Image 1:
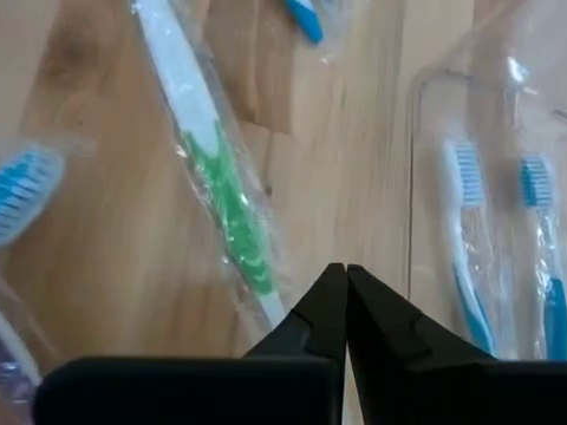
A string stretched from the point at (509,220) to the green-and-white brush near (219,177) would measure six inches.
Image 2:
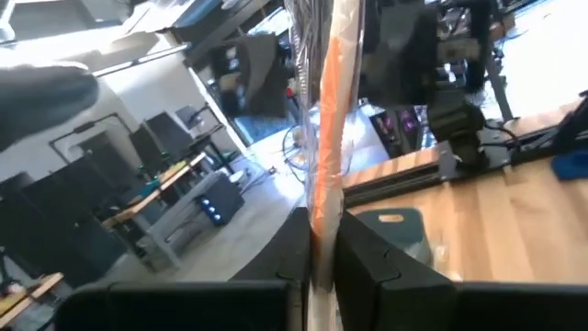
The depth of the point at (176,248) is one hundred fifty-six inches.
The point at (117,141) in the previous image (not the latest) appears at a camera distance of five inches.
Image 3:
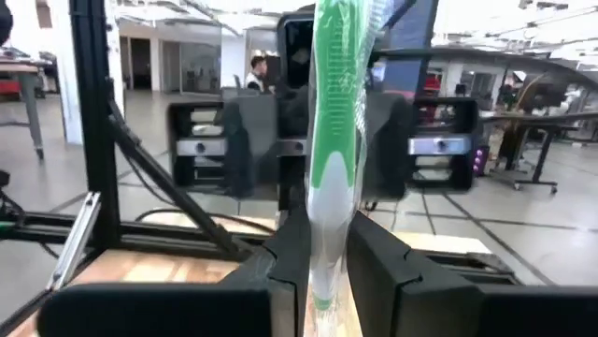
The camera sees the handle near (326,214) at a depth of four inches.
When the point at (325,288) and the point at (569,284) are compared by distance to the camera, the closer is the point at (325,288).
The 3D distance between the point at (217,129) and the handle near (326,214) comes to five inches.
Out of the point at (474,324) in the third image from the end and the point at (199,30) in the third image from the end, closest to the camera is the point at (199,30) in the third image from the end.
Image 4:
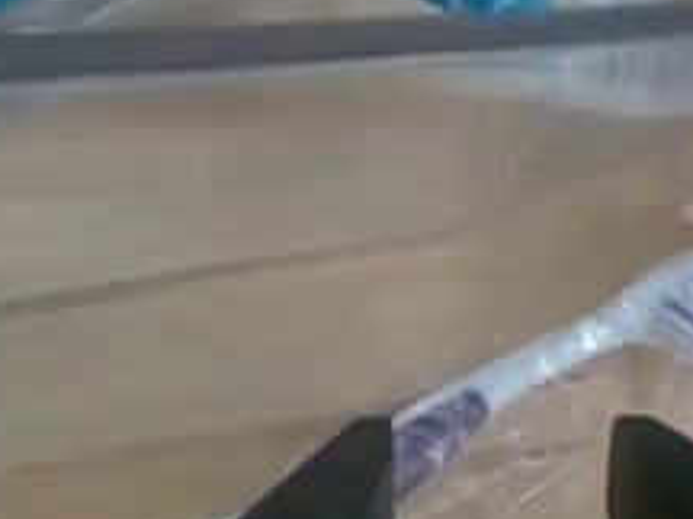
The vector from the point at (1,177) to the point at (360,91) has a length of two inches.
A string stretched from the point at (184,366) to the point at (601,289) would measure three inches.
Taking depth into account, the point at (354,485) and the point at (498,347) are three inches apart.
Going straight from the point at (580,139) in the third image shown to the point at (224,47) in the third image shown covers two hundred fifty-nine inches.
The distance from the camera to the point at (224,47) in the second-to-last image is one hundred eighty-two inches.
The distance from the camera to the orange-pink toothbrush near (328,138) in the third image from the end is three inches.
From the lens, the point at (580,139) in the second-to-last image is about two hundred twenty inches away.
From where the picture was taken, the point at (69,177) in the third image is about one hundred fourteen inches away.
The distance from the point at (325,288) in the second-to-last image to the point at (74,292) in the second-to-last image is three inches.
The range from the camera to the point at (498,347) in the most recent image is six inches.
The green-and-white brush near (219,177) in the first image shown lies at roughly five inches from the camera.
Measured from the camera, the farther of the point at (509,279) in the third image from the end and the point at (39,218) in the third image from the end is the point at (39,218) in the third image from the end.
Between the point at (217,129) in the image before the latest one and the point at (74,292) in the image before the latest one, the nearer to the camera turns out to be the point at (74,292) in the image before the latest one.
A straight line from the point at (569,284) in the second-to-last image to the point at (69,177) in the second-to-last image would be one hundred sixty-six inches long.
